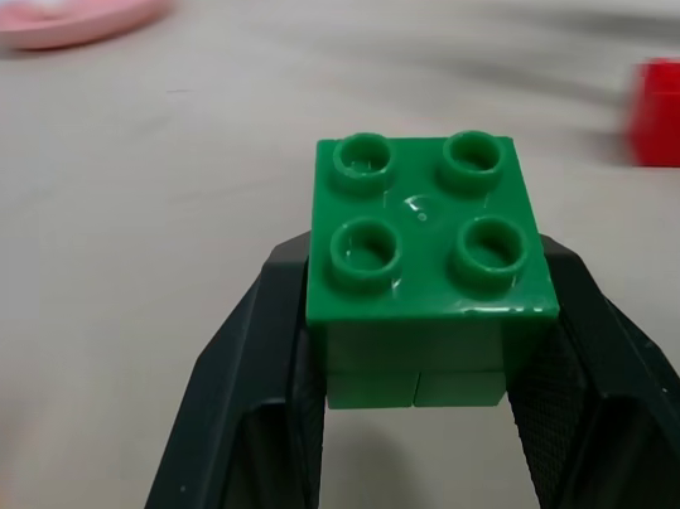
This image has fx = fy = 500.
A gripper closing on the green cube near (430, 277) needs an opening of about 33 mm.
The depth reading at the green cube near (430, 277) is 67 mm.
